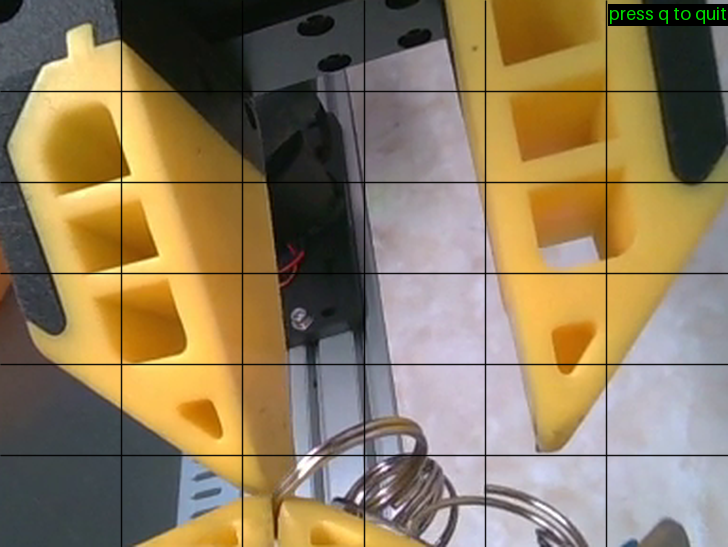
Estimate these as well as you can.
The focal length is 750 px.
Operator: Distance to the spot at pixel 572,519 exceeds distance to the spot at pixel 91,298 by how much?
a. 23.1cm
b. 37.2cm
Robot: a.
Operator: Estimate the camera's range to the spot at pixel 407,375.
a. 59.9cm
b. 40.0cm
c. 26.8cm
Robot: b.
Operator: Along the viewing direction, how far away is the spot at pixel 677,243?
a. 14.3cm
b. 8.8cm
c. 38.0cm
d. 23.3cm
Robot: b.
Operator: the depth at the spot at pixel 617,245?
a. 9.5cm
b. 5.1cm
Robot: a.
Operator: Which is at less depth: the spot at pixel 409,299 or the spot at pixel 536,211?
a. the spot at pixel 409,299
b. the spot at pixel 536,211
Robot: b.
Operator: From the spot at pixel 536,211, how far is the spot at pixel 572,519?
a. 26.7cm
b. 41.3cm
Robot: a.
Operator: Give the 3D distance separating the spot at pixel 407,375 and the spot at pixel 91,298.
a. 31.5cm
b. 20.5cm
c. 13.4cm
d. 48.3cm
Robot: a.
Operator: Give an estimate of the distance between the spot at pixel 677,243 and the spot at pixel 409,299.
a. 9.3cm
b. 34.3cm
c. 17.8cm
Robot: b.
